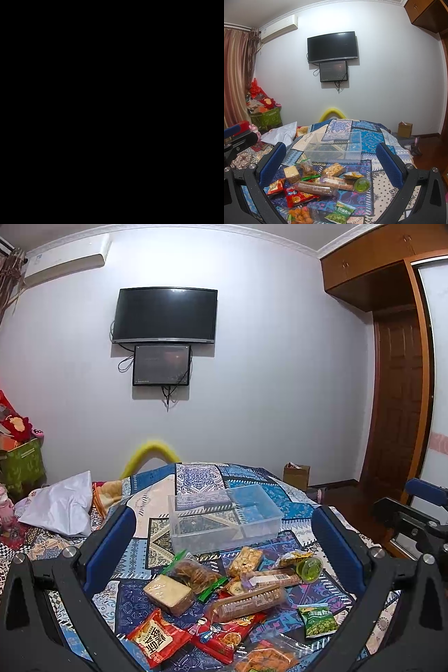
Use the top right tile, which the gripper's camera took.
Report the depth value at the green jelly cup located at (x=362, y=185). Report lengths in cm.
27.8 centimetres
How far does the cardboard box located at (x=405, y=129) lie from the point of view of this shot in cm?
118.7 centimetres
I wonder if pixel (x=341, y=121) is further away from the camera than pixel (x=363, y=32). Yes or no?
no
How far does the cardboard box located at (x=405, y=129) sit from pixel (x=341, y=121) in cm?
97.0 centimetres
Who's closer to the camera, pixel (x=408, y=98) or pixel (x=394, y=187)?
pixel (x=394, y=187)
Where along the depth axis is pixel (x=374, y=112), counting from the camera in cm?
152.0 centimetres
